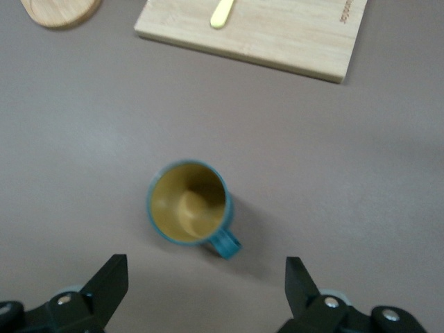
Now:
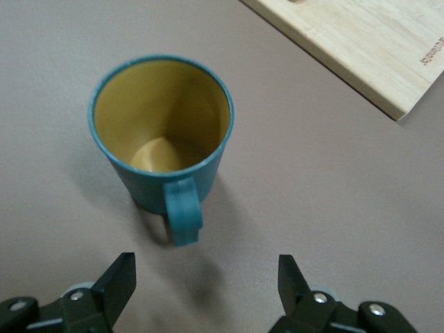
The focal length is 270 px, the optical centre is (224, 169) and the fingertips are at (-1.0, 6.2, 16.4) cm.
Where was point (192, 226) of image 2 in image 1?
[234, 251]
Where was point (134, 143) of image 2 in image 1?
[174, 206]
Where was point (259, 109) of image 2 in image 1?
[239, 131]
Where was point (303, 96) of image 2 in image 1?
[264, 103]
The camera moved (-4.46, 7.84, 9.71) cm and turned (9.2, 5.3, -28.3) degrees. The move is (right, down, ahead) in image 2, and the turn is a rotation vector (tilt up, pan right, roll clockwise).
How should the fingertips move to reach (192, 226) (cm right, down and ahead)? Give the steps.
Same point in image 1: (234, 251)
Lens distortion: small
With the camera's turn undone = (234, 251) rotated by (-9.2, -5.3, 28.3) degrees = (156, 288)
Shift in y = 288 - 226 = 62 px
Pixels from centre = 288 - 169 = 119 px
Depth = (focal length × move down - pixels from centre × move ahead) / shift = (270 × 7.84 - 119 × 9.71) / 62 = (2116.8 - 1155.49) / 62 = 961.31 / 62 = 15.5 cm
Right of the camera = (x - centre x) × depth / focal length = (192 - 224) × 15.5 / 270 = -1.8 cm
Down from the camera = (y - centre y) × depth / focal length = (226 - 169) × 15.5 / 270 = 3.3 cm
From the fingertips = (right, down, depth) - fingertips = (-1.8, 3.3, 15.5) - (-1.0, 6.2, 16.4) = (-0.8, -2.9, -0.9) cm
Would closing now pinch that exact spot? no
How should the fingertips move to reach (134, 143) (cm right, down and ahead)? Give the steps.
Same point in image 1: (174, 206)
Lens distortion: small
With the camera's turn undone = (174, 206) rotated by (-9.2, -5.3, 28.3) degrees = (124, 215)
Shift in y = 215 - 143 = 72 px
Pixels from centre = 215 - 169 = 46 px
Depth = (focal length × move down - pixels from centre × move ahead) / shift = (270 × 7.84 - 46 × 9.71) / 72 = (2116.8 - 446.66) / 72 = 1670.14 / 72 = 23.2 cm
Right of the camera = (x - centre x) × depth / focal length = (134 - 224) × 23.2 / 270 = -7.7 cm
Down from the camera = (y - centre y) × depth / focal length = (143 - 169) × 23.2 / 270 = -2.2 cm
From the fingertips = (right, down, depth) - fingertips = (-7.7, -2.2, 23.2) - (-1.0, 6.2, 16.4) = (-6.7, -8.4, 6.8) cm
Would closing now pinch that exact spot? no
